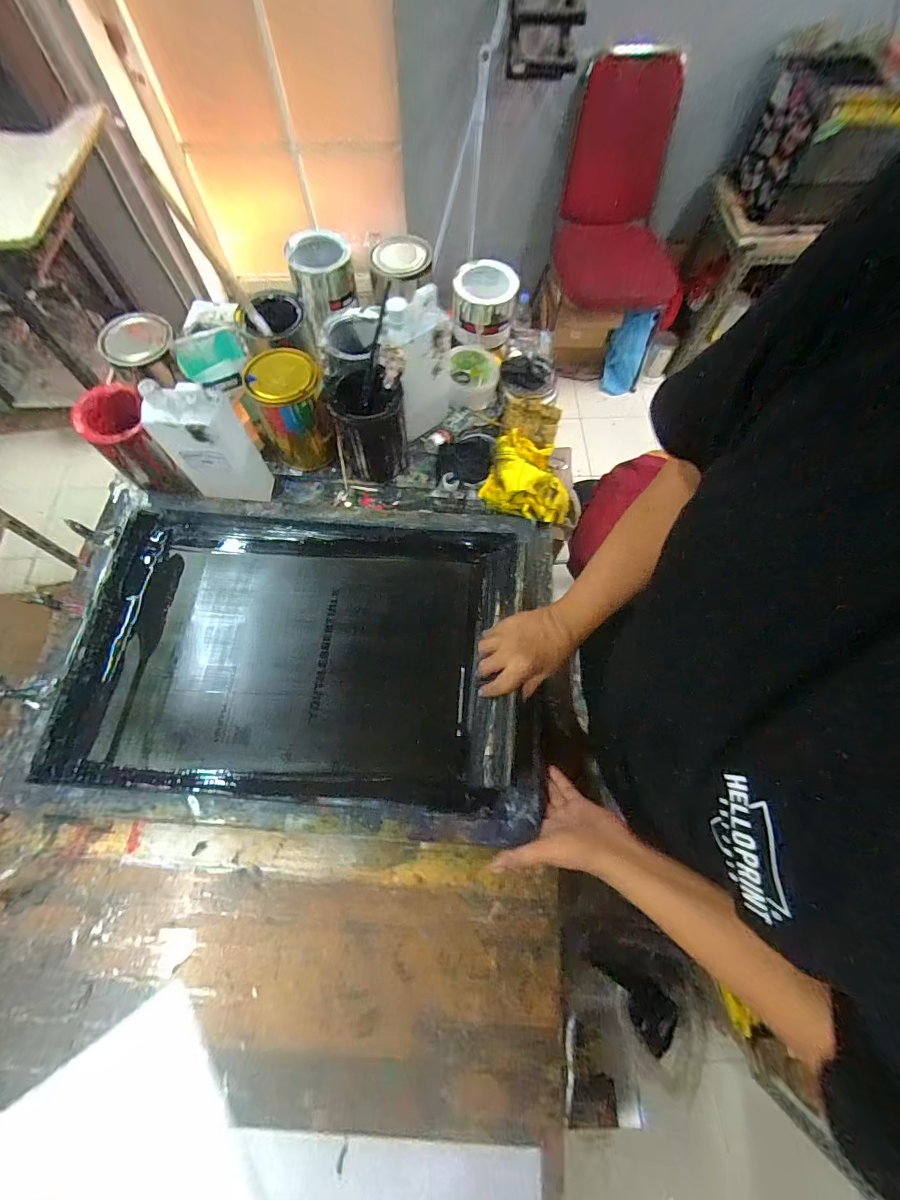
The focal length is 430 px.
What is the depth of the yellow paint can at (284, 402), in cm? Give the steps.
Opposite edges: (276, 348), (302, 471)
Physical size ≈ 19.3 cm
Apparent size = √((302 - 276)² + (471 - 348)²) = 126 px
Depth = focal length · physical size / apparent size = 430 · 19.3 / 126 = 65.9 cm
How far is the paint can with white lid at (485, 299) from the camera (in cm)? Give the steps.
Opposite edges: (490, 259), (490, 351)
Physical size ≈ 16.1 cm
Apparent size = 351 - 259 = 92 px
Depth = focal length · physical size / apparent size = 430 · 16.1 / 92 = 75.3 cm
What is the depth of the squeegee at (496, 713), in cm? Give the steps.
Opposite edges: (501, 538), (499, 793)
Physical size ≈ 35.2 cm
Apparent size = √((501 - 499)² + (793 - 538)²) = 255 px
Depth = focal length · physical size / apparent size = 430 · 35.2 / 255 = 59.4 cm
